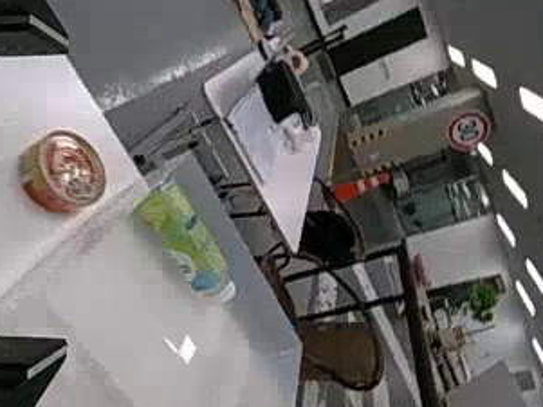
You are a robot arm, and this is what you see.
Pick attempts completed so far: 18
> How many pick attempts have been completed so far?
18 pick attempts
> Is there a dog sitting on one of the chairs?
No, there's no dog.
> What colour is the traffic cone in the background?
The traffic cone is orange-red with a pale band.
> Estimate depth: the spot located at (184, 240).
470 mm
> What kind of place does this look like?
It looks like an indoor workspace or lab with tables, chairs and ceiling lights.
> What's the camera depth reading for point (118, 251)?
424 mm
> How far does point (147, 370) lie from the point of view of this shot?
406 mm
